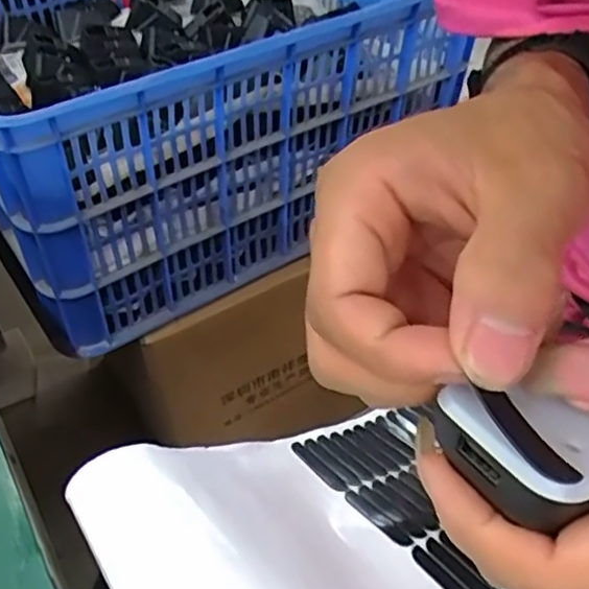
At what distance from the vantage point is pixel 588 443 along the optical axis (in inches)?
6.42

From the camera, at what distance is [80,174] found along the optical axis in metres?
0.578

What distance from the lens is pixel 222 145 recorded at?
0.653 meters

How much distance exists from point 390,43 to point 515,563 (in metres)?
0.650

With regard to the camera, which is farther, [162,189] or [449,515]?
[162,189]

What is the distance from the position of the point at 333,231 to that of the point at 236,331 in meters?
0.632

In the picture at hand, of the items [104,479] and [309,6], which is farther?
[309,6]

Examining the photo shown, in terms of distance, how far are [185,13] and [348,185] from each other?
2.453 feet

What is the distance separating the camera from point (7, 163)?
53.5cm

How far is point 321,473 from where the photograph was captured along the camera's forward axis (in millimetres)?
331

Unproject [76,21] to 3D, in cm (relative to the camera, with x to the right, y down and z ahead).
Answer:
(-27.1, -34.0, 79.5)

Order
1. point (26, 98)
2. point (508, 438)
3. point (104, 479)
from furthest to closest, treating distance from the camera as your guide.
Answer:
point (26, 98) → point (104, 479) → point (508, 438)

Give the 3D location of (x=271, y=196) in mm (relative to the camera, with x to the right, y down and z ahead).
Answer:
(-27, -113, 759)

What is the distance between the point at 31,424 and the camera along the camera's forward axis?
1126mm

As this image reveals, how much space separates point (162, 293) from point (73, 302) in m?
0.110

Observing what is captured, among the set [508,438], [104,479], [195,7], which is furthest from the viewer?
[195,7]

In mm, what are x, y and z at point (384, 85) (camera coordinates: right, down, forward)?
(101, -237, 747)

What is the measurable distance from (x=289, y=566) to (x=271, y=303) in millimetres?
562

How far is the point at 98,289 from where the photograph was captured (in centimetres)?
66.3

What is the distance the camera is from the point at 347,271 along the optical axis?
0.579 feet

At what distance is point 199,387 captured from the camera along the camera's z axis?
85.1 cm

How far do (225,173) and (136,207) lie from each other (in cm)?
10.1

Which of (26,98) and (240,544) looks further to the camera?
(26,98)
